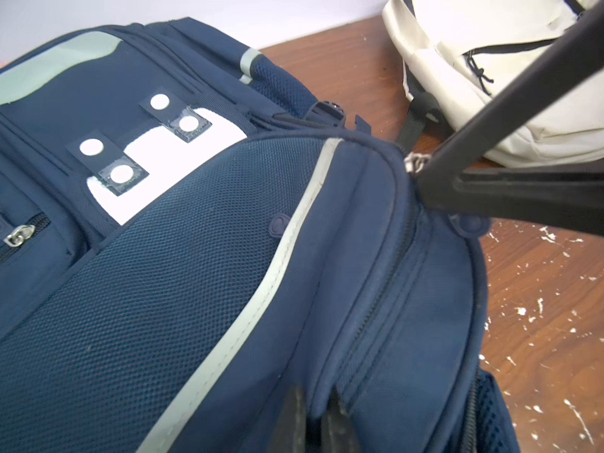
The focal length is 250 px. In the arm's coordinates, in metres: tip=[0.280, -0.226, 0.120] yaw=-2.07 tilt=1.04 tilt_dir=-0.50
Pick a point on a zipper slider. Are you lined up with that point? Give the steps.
Zipper slider: at (7, 231)
Where the gripper would land if lowered vertically: (307, 376)
Offset right in the picture ≈ -0.181 m
Offset up in the picture ≈ 0.075 m
Picture right, in the arm's axes = (cos(yaw), sin(yaw)) = (cos(-2.07), sin(-2.07)) = (-0.479, -0.878)
Picture up, in the arm's axes = (-sin(yaw), cos(yaw)) = (0.878, -0.479)
Move = offset right × picture right + offset up × picture up = -0.181 × (-0.479, -0.878) + 0.075 × (0.878, -0.479) = (0.153, 0.123) m
New position = tip + move = (0.280, -0.226) + (0.153, 0.123) = (0.433, -0.103) m
Length of the move = √(0.153² + 0.123²) = 0.196 m
Lined up (within 0.02 m)? 0.196 ≥ 0.02, so no
